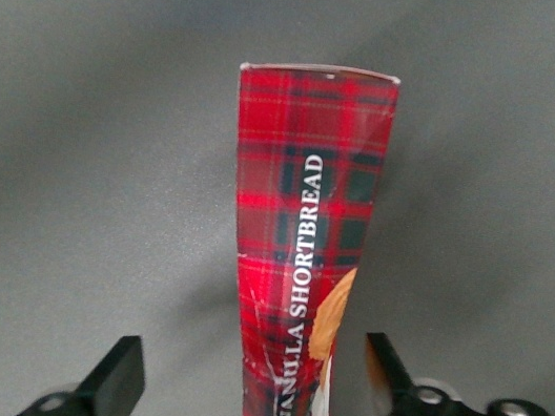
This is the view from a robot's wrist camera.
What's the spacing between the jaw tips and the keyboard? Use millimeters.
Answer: I can't find the keyboard in this picture.
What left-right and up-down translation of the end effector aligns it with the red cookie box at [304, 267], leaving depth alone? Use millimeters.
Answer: Right: 17 mm, up: 48 mm.
